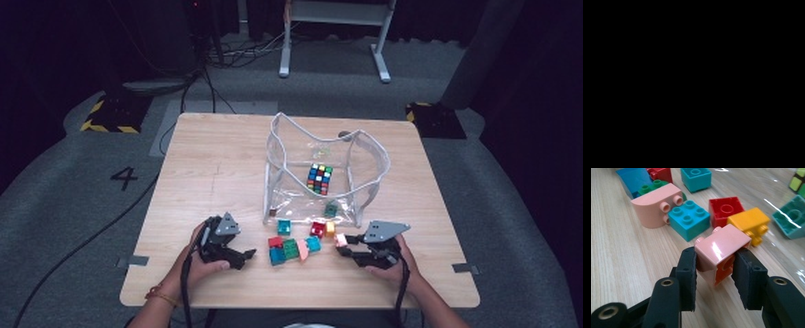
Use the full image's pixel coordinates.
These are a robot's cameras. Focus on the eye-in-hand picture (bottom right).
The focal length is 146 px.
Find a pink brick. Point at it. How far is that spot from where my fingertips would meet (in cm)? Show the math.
Where the fingertips would meet: at (714, 256), depth: about 11.2 cm
Pink brick: at (721, 249), depth: about 8.4 cm
Ahead = object depth - fingertip depth = 8.4 - 11.2 = -2.8 cm
Right of the fingertips: about 0.2 cm
Down from the fingertips: about -0.6 cm
Distance = sqrt(ahead^2 + right^2 + down^2) = sqrt((-2.8)^2 + 0.2^2 + (-0.6)^2) = 2.9 cm
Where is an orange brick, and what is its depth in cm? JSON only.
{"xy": [749, 222], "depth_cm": 12.2}
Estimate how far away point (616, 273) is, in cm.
13.0
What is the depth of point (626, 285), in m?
0.123
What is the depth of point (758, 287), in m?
0.072
